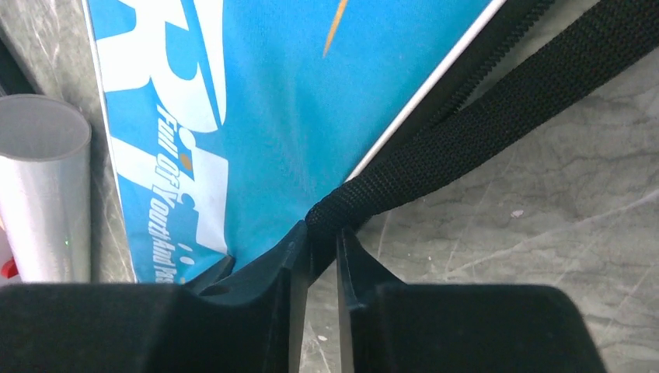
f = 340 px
Prompt: A laser rangefinder at the camera fires one pulse that strikes both the black strap at (x=467, y=124) and the pale-grey tube at (x=39, y=186). Does the reflection off the black strap at (x=467, y=124) come back earlier?
A: yes B: no
Response: A

Prompt: An instruction says 'move ___ from the black strap at (x=467, y=124) to reach the pale-grey tube at (x=39, y=186)' in the camera's view. Which word would make it wrong, left or right?
A: left B: right
Response: B

Prompt: If a lamp at the camera lit two equally pale objects, which would get more light, the pale-grey tube at (x=39, y=186) or the black strap at (x=467, y=124)?
A: the black strap B: the pale-grey tube
Response: A

Prompt: If a laser pointer held at the black strap at (x=467, y=124) put its dot on the pale-grey tube at (x=39, y=186), in which direction across the image was it shining, left or right?
A: left B: right
Response: A

